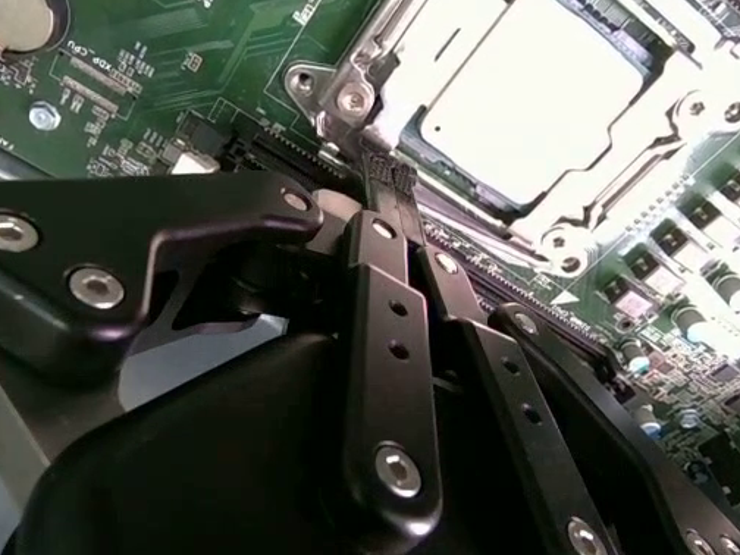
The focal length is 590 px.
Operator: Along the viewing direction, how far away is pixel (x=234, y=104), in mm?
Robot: 148 mm
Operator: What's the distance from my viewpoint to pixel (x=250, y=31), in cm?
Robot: 13.8 cm
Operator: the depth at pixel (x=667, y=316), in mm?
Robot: 188 mm
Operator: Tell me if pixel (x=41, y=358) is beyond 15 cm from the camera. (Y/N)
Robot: N
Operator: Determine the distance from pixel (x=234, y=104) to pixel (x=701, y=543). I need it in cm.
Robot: 13.3 cm
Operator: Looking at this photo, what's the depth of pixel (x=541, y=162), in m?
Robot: 0.151 m
